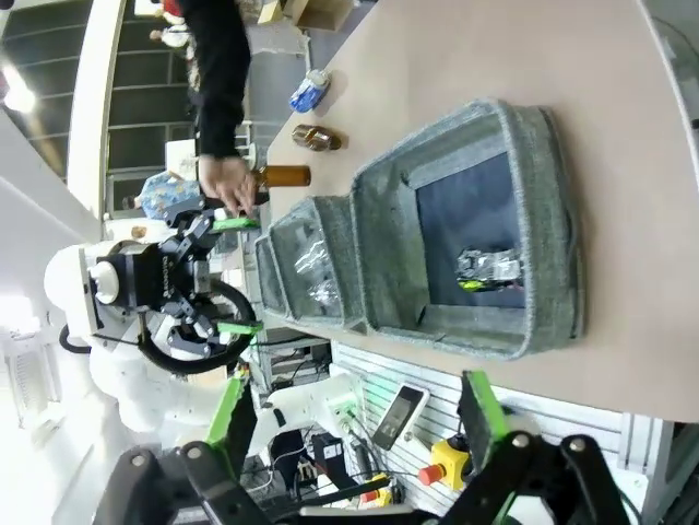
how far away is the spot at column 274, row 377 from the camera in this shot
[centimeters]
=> 254.8 centimeters
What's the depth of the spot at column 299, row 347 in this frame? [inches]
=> 105.6 inches
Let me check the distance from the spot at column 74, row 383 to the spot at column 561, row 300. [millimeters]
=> 4547 millimeters
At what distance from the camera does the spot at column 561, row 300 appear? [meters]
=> 0.294 meters
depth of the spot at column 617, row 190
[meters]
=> 0.271 meters
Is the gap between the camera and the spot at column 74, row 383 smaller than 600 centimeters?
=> yes
